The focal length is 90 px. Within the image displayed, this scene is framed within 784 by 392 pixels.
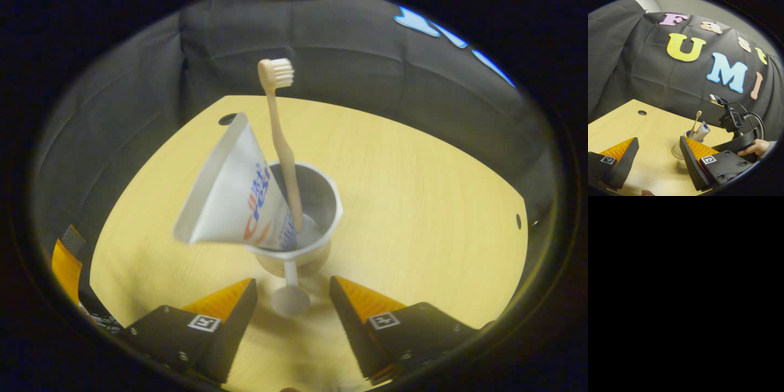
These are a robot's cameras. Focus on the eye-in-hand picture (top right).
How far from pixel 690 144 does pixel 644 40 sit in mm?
1097

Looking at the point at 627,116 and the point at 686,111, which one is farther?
the point at 686,111

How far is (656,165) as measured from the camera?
21.3 cm

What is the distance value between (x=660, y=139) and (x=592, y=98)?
0.793 meters

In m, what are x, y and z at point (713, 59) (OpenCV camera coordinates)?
(0.308, -0.424, 0.784)

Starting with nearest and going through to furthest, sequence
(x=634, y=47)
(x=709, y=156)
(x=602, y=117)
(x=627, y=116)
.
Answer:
(x=709, y=156)
(x=602, y=117)
(x=627, y=116)
(x=634, y=47)

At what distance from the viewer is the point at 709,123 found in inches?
35.49

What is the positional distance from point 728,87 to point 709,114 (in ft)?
1.217

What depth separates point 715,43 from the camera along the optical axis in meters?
0.739

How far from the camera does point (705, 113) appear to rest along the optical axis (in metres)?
0.879

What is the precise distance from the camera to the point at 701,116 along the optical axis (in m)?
0.883

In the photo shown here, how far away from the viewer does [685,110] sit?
866 millimetres

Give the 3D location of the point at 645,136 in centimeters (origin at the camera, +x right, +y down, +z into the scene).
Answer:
(-17.7, 20.7, 33.6)

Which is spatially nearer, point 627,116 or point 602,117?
point 602,117

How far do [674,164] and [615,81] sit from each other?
41.44 inches

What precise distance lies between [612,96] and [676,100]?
0.762m

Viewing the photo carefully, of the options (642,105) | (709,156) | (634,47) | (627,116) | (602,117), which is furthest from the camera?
(634,47)

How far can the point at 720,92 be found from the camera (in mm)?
844

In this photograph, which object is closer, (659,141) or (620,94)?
(659,141)

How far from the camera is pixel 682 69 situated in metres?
0.800

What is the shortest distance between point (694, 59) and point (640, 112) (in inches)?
28.39

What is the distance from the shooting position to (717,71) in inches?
31.63

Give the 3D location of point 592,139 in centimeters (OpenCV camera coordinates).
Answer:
(-32.2, 18.2, 13.7)
